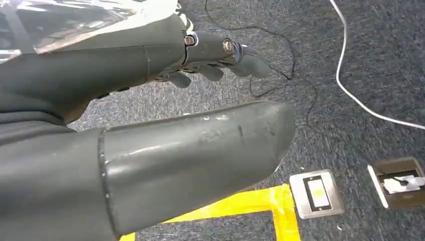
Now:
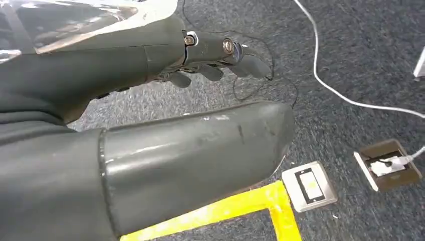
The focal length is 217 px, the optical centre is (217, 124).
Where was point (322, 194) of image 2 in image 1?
[329, 204]
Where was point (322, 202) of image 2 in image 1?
[327, 211]
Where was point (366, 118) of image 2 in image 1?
[385, 131]
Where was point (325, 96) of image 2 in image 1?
[344, 103]
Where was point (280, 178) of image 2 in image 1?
[287, 182]
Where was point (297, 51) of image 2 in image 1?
[321, 52]
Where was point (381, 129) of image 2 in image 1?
[400, 145]
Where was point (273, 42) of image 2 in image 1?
[297, 40]
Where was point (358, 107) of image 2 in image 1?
[378, 119]
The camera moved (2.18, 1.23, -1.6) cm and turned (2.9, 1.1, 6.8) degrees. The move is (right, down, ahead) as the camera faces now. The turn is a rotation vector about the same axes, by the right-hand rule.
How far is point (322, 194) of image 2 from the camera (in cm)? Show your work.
In image 1: (329, 204)
Lens distortion: small
Corrected for the turn = (329, 204) rotated by (-2.9, -1.1, -6.8) degrees = (335, 202)
Parallax in x = 335 - 322 = 13 px
Pixels from centre = 335 - 217 = 118 px
Depth = (focal length · move right - pixels from centre · move ahead) / parallax = (217 · 2.18 - 118 · (-1.6)) / 13 = (473.06 - (-188.8)) / 13 = 661.86 / 13 = 50.9 cm
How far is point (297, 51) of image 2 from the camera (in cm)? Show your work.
In image 1: (321, 52)
Lens distortion: small
Corrected for the turn = (321, 52) rotated by (-2.9, -1.1, -6.8) degrees = (306, 53)
Parallax in x = 306 - 297 = 9 px, too small to triangulate
Estimated depth ≈ 67.0 cm
